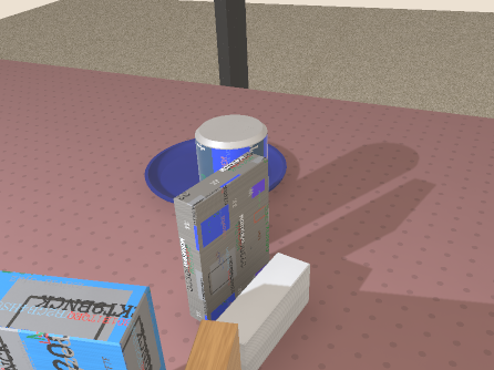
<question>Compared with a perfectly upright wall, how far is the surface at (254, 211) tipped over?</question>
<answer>0 deg</answer>
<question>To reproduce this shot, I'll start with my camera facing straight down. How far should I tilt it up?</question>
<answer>59 deg</answer>
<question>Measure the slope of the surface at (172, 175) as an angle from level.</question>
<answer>0 deg</answer>
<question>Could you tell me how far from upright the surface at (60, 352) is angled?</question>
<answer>0 deg</answer>
